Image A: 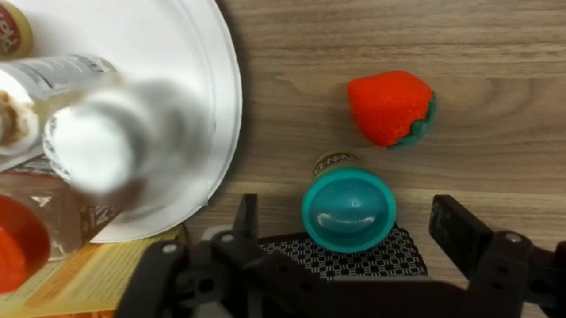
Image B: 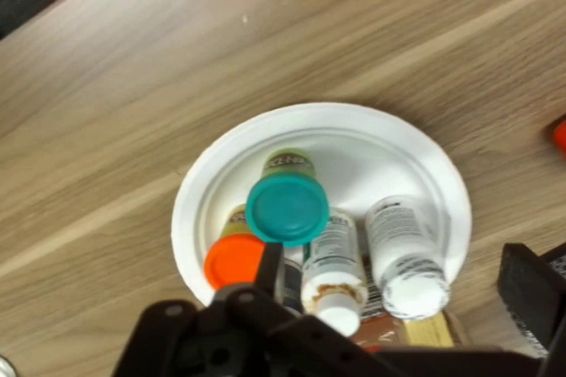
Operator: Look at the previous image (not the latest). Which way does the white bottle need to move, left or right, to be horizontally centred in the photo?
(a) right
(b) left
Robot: (a) right
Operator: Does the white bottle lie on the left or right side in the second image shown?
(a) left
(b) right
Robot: (b) right
